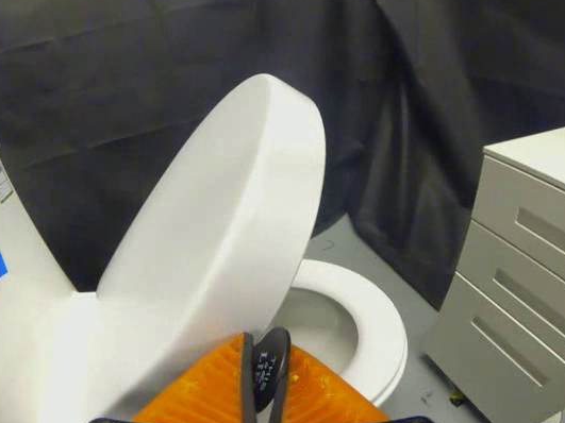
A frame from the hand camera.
(1) Distance of the spot at pixel (408, 15) from camera < 40 cm? Return a boolean.
Solution: false
(2) Where in the image can you see the black cloth wall?
Solution: (109, 64)
